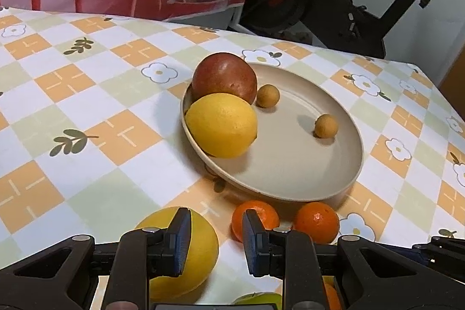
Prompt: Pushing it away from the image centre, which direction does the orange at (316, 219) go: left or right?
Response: right

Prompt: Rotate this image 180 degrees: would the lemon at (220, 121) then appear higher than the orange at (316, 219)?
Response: no

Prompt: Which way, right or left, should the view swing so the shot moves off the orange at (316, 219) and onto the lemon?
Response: left

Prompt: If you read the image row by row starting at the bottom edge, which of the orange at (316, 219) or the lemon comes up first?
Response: the orange

